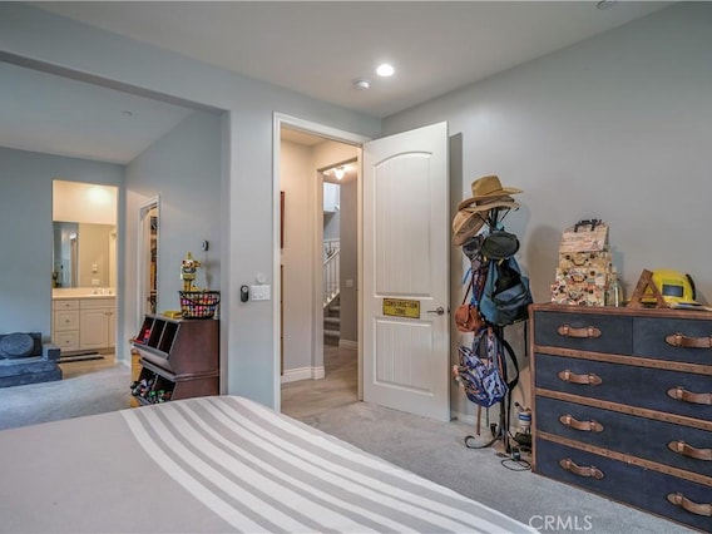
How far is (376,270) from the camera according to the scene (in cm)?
386

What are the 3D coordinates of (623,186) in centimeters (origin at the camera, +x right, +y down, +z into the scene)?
(164, -50, 252)

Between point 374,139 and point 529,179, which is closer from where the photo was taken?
point 529,179

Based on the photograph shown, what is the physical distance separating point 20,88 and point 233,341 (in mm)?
2897

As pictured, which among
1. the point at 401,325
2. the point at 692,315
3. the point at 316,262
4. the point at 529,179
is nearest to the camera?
the point at 692,315

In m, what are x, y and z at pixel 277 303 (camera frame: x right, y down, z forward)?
(-0.61, 0.29, 3.32)

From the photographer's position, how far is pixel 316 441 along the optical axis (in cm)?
137

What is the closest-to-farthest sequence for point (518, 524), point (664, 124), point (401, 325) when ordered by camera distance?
point (518, 524) < point (664, 124) < point (401, 325)

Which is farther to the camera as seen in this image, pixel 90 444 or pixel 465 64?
pixel 465 64

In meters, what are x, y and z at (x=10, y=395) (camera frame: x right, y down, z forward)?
(-3.53, 1.32, 4.45)

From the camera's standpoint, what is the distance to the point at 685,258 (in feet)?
7.44

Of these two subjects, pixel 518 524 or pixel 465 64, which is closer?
pixel 518 524

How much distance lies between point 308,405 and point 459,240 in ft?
6.74

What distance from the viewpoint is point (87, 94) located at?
3.78 metres

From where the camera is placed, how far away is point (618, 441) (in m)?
2.10

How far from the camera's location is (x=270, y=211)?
10.8ft

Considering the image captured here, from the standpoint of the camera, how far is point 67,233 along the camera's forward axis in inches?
275

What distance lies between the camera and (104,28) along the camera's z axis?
2.64 m

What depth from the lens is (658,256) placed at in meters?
2.36

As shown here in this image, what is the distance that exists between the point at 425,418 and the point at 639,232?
81.5 inches

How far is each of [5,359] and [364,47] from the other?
5.39 meters

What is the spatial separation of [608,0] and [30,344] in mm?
6555

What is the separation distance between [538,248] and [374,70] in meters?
1.77
